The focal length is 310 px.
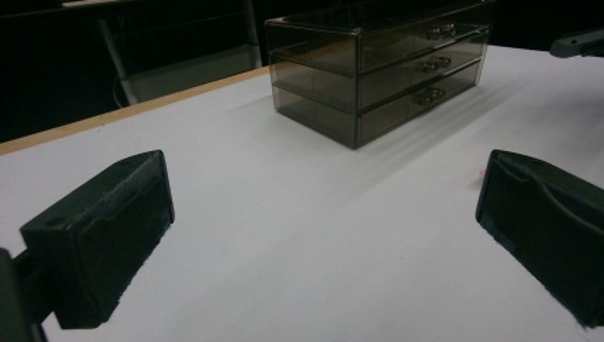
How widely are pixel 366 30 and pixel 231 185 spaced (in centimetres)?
17.0

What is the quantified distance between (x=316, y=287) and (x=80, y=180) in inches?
10.16

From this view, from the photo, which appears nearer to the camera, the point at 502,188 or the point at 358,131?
the point at 502,188

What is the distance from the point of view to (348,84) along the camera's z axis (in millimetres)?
270

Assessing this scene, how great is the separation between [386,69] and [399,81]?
0.090 ft

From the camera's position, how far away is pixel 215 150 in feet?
1.063

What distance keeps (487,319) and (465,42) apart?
303 millimetres

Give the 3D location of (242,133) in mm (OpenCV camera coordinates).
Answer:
(-68, -43, 353)

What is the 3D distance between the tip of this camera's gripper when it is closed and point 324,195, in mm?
137

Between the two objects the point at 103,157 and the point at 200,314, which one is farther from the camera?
the point at 103,157

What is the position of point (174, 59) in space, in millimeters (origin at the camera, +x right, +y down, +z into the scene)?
(-647, -568, 1560)

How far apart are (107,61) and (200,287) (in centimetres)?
162.4

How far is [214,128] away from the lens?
36.9 cm

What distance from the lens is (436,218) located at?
0.710 feet

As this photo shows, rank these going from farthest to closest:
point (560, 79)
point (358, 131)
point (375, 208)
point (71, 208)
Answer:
point (560, 79), point (358, 131), point (375, 208), point (71, 208)

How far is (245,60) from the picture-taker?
1.677 m

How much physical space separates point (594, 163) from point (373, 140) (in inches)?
7.13

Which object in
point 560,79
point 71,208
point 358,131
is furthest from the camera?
point 560,79

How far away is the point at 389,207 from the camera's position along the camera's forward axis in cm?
22.9

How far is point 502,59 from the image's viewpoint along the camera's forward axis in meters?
0.505

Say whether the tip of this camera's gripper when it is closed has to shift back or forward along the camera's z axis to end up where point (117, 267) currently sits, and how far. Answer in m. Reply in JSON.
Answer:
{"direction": "back", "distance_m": 0.042}

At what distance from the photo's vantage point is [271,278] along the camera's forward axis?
186 millimetres

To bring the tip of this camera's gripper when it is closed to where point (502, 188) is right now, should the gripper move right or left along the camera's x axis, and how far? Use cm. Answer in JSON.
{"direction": "right", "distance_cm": 3.8}

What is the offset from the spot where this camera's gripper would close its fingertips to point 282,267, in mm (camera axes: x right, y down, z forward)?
(-22, 58, 81)

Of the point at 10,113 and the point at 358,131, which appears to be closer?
the point at 358,131

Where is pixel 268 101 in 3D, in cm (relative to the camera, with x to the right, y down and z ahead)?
(-4.6, -9.5, 42.6)

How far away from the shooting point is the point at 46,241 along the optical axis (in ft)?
0.186
